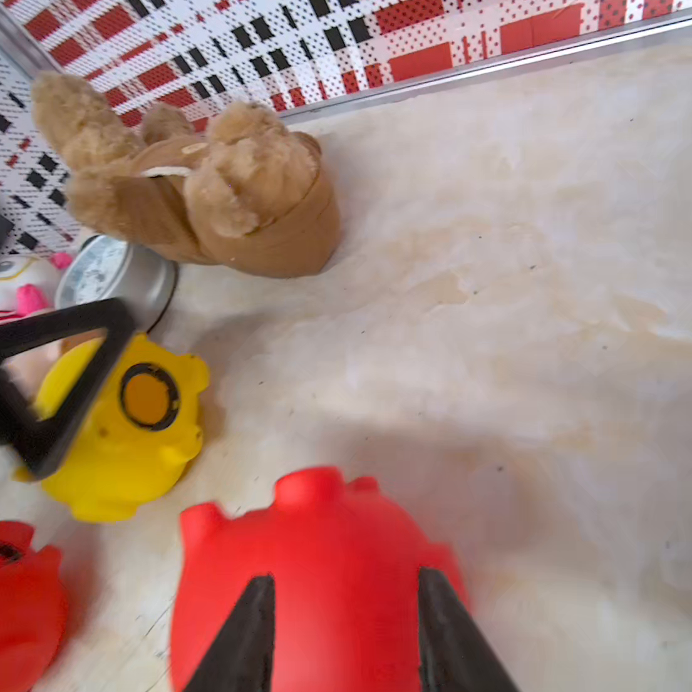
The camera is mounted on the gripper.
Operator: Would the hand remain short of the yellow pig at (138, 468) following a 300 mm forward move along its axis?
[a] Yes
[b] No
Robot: [b]
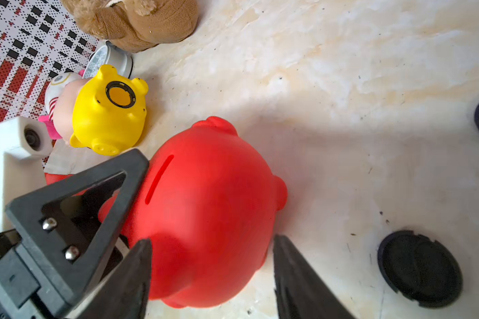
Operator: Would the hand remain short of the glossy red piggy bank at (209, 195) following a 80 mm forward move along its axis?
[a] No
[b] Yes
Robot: [a]
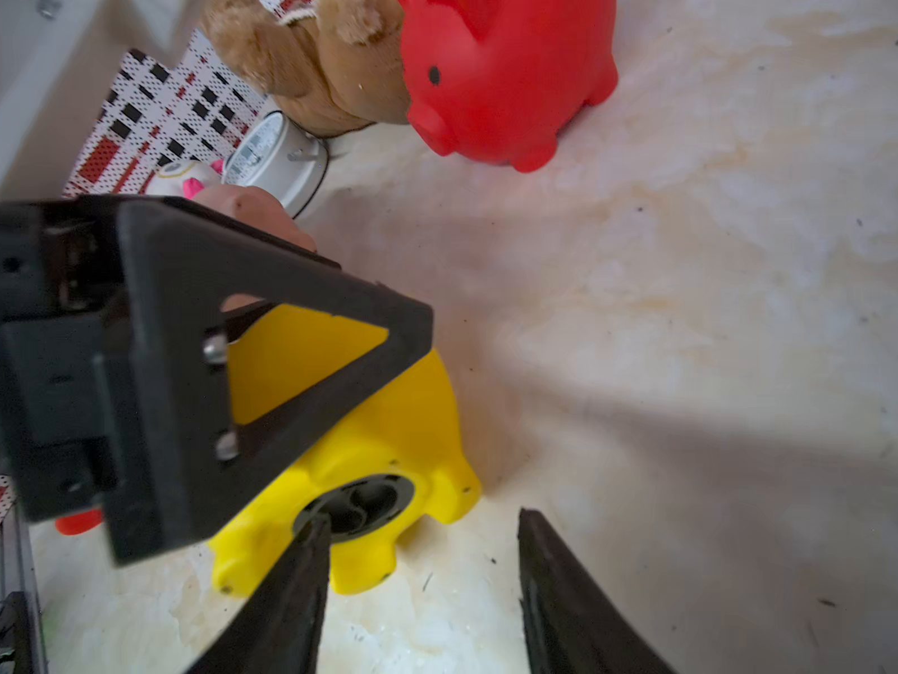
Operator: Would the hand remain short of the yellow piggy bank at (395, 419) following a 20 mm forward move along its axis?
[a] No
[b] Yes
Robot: [b]
